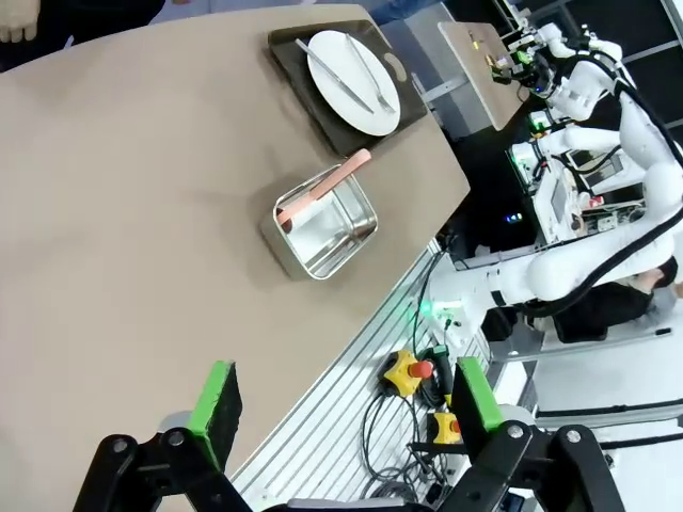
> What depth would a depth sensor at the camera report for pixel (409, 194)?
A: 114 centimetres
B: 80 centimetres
B
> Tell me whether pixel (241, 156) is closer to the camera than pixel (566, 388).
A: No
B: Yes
B
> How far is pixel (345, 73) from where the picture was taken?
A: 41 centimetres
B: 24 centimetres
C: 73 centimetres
C
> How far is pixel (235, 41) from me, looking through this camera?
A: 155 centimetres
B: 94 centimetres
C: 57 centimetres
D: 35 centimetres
C
